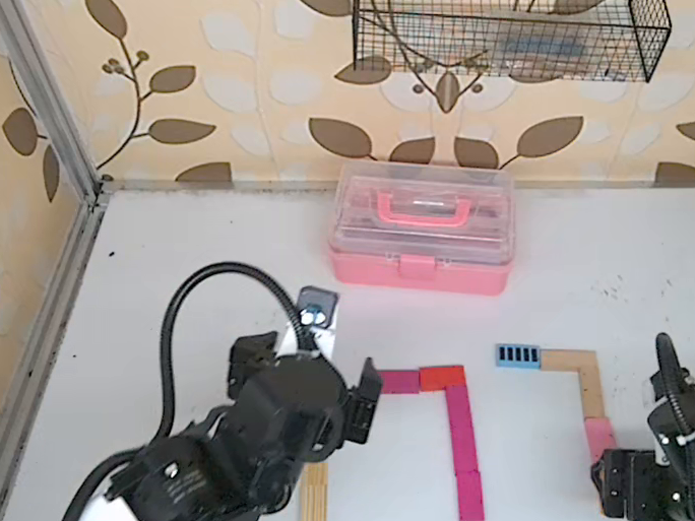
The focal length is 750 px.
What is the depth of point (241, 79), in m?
1.102
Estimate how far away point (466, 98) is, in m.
1.133
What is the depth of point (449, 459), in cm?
93.3
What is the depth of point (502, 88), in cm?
112.0
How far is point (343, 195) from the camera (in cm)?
108.0
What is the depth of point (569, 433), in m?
0.959
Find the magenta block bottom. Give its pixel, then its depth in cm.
(471, 504), 88.9 cm
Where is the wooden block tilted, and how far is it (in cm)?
(314, 487), 89.8 cm
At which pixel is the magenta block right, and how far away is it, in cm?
(463, 451), 92.9 cm
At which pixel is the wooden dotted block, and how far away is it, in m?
(593, 399), 0.980 m
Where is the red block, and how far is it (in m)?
(436, 379), 0.993 m
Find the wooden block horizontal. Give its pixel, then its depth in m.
(582, 361), 1.020 m
